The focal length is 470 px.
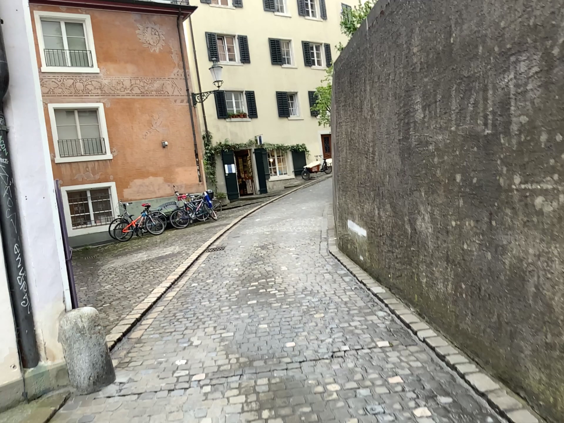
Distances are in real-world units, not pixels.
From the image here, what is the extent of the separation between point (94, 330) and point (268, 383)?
1.29 meters

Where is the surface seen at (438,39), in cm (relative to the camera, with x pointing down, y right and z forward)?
(-127, 119, 346)

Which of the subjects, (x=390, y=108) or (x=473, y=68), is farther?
(x=390, y=108)

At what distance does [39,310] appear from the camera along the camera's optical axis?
322 centimetres

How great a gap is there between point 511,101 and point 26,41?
3.12 m

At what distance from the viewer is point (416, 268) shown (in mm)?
4039

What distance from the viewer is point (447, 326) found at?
3.47m

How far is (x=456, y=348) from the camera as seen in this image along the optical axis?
3.31 m

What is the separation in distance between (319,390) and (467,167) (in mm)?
1753

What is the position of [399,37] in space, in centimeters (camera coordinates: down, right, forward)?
(-159, 111, 427)

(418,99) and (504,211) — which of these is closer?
(504,211)

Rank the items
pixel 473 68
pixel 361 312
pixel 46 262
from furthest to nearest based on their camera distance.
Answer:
pixel 361 312 > pixel 46 262 > pixel 473 68

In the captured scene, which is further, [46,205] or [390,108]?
[390,108]

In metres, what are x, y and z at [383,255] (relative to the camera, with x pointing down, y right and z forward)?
(0.46, 1.11, 4.92)

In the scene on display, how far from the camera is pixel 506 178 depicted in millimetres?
2639

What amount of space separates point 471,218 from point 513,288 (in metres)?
0.60

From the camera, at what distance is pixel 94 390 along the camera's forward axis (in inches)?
128

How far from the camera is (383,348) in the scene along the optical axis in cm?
364

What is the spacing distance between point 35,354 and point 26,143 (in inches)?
56.2

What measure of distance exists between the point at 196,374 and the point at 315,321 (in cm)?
137

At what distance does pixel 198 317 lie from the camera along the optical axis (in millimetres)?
4848

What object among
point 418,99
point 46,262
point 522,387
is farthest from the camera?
point 418,99

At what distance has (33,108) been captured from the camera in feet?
10.4
